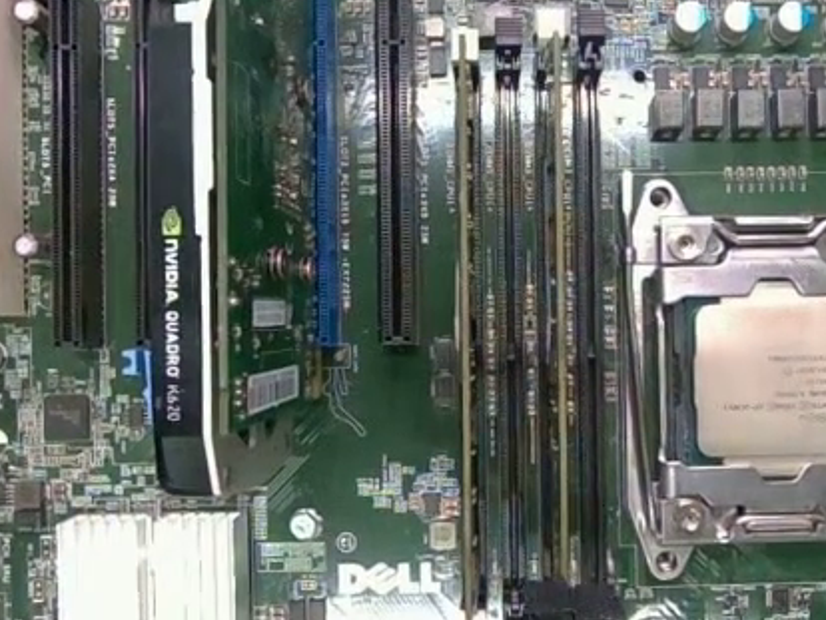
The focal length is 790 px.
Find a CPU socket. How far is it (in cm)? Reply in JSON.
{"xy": [773, 409], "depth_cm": 19.8}
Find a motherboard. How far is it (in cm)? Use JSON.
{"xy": [413, 224], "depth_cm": 20.2}
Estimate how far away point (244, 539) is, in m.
0.200
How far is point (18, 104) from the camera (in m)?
0.200
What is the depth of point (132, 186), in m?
0.203
